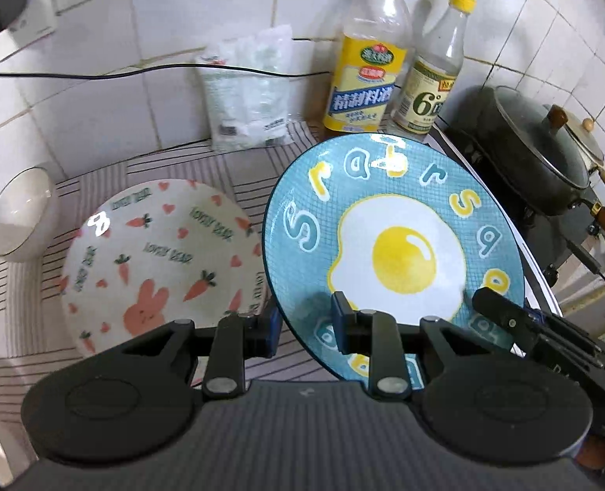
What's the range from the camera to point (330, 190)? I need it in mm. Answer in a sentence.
Point (330, 190) sits 197 mm from the camera.
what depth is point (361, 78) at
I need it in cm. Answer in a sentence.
Point (361, 78) has a depth from the camera of 27.7 cm.
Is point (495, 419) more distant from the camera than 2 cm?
Yes
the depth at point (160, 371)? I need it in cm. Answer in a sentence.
Relative to the camera, point (160, 371) sits at a depth of 6.3 cm.
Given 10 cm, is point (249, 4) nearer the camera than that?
No
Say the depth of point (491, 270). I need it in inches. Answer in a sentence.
Measured from the camera, point (491, 270) is 7.4 in away.
